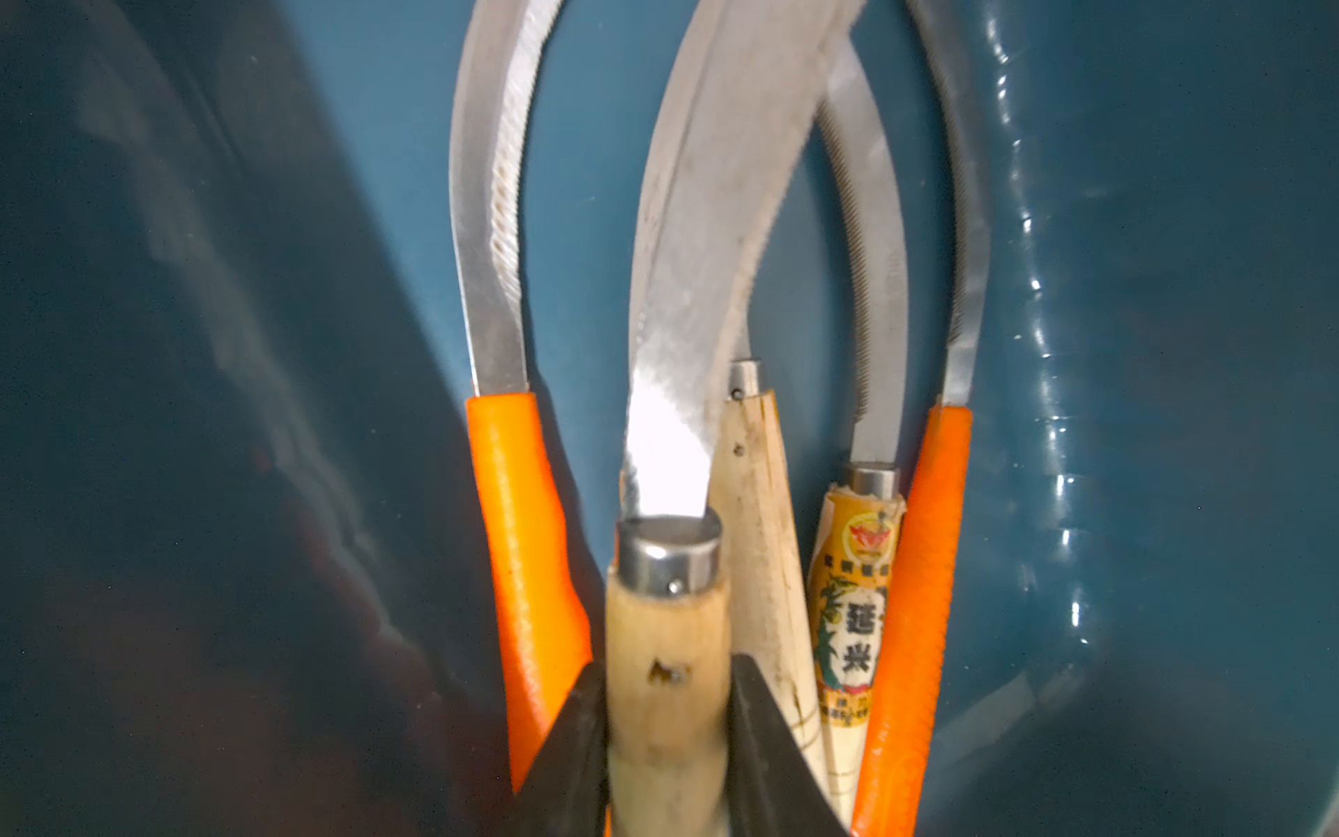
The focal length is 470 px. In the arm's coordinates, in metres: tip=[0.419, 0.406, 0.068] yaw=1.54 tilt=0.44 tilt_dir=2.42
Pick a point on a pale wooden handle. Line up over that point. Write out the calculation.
Pale wooden handle: at (667, 637)
Where the gripper would land: (670, 683)
Error right in the image ~ -0.007 m
Error up in the image ~ 0.023 m
Image right, in the arm's axes = (cos(yaw), sin(yaw)) = (cos(1.54), sin(1.54)) = (0.031, 1.000)
Image up, in the arm's axes = (-sin(yaw), cos(yaw)) = (-1.000, 0.031)
Move = error right * image right + error up * image up = -0.007 * (0.031, 1.000) + 0.023 * (-1.000, 0.031) = (-0.023, -0.006) m
New position = tip + move = (0.419, 0.406) + (-0.023, -0.006) = (0.396, 0.400) m
Length of the move = sqrt((-0.023)**2 + (-0.006)**2) = 0.024 m
Lined up before moving (within 0.02 m)? 0.024 >= 0.02, so no
